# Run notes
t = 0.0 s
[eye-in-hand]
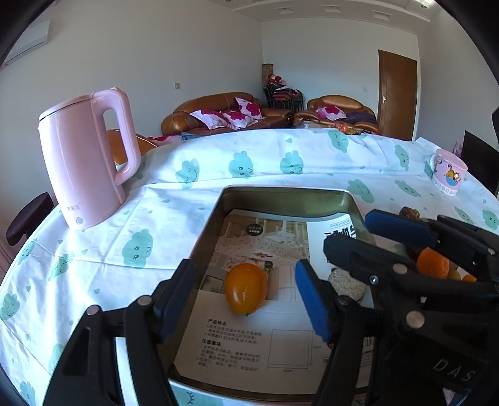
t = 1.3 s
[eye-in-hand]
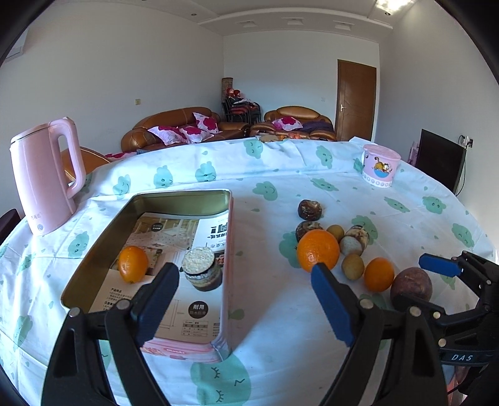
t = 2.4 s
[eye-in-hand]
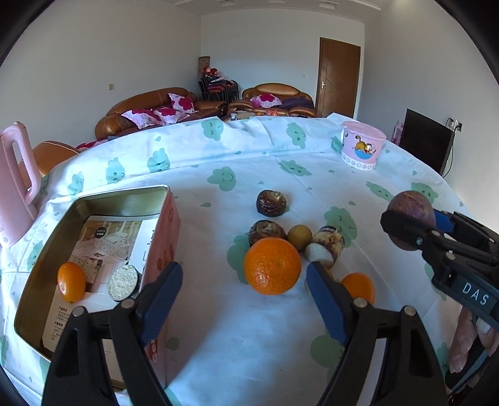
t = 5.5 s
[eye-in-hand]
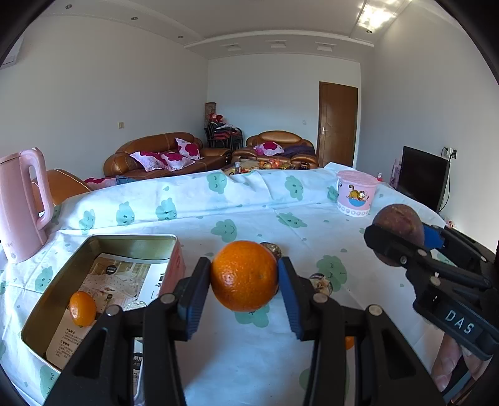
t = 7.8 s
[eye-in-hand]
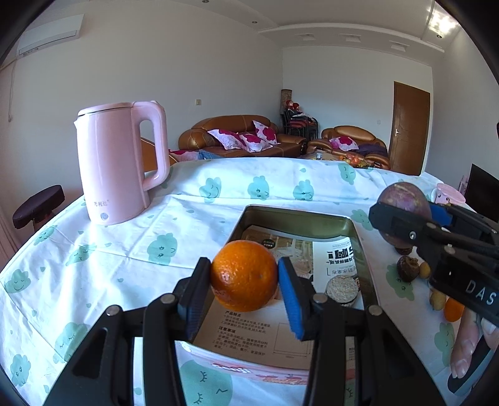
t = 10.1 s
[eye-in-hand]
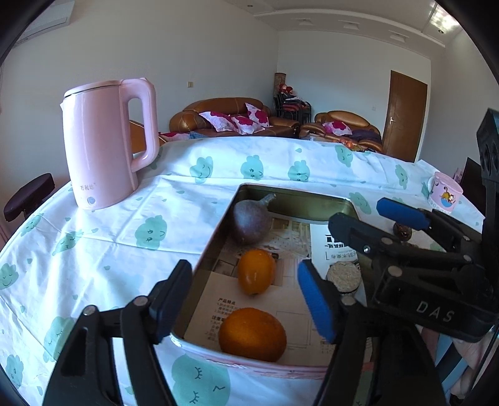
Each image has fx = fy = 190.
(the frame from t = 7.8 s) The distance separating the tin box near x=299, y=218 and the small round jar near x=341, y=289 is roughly 12.4 centimetres.
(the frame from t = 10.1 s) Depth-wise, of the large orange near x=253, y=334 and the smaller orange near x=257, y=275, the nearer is the large orange.
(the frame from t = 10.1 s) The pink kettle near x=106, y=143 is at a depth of 23.6 centimetres.
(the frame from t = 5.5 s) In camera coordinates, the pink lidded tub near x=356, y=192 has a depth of 35.2 centimetres.
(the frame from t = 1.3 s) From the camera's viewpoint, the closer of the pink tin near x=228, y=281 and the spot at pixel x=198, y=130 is the pink tin near x=228, y=281.
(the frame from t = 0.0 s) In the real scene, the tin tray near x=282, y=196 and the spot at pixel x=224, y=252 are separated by 9.1 centimetres, point to point.
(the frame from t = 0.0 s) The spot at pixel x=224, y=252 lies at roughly 19.7 centimetres from the camera.
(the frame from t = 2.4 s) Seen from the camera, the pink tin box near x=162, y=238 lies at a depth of 15.3 centimetres.
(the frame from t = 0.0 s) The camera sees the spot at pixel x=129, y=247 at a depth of 20.8 centimetres.
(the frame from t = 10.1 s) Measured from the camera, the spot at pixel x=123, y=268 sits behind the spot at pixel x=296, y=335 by 4.4 centimetres.
